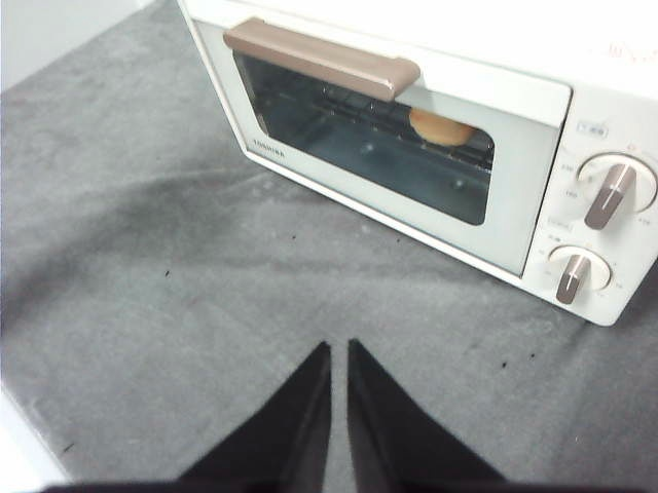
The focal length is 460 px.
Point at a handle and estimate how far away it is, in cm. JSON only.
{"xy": [377, 76], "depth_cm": 24.9}
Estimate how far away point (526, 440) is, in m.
0.310
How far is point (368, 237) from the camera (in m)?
0.436
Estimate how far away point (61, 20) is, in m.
0.735
